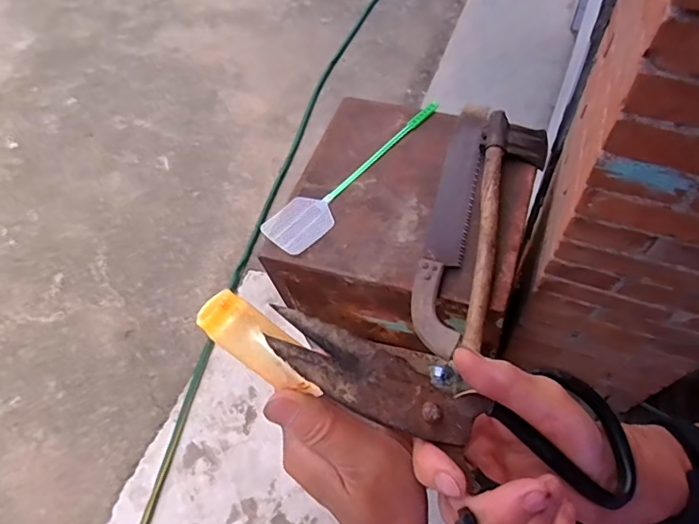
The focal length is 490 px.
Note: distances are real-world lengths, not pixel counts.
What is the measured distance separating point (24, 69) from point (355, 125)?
2033mm

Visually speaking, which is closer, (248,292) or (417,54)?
(248,292)

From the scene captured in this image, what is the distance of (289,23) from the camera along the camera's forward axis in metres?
2.273

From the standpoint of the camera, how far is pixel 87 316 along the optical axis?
1714 millimetres

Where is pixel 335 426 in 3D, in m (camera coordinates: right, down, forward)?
(-0.005, 0.074, 0.223)

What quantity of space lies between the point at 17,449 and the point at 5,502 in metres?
0.140

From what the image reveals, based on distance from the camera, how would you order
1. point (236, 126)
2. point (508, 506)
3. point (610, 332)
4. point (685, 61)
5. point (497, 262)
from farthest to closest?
point (236, 126) > point (610, 332) > point (497, 262) > point (685, 61) > point (508, 506)

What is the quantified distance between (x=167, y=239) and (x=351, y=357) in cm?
173.2

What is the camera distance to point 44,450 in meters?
1.540

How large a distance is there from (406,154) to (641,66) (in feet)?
1.874

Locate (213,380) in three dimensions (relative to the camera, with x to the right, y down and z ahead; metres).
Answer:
(-0.405, 0.363, 1.569)

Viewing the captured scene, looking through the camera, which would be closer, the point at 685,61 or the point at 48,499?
the point at 685,61

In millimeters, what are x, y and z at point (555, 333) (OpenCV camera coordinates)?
(439, 151, 980)

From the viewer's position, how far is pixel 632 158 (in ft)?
1.716

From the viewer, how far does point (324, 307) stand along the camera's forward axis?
96.7 cm

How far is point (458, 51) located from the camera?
1907 millimetres

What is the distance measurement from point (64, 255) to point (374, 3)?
5.668 ft

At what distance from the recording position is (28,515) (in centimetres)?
144.5

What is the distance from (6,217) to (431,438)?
7.058ft

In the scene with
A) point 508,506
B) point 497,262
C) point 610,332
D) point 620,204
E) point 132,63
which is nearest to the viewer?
point 508,506

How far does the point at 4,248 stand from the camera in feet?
6.183

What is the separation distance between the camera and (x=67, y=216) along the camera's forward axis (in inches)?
76.32
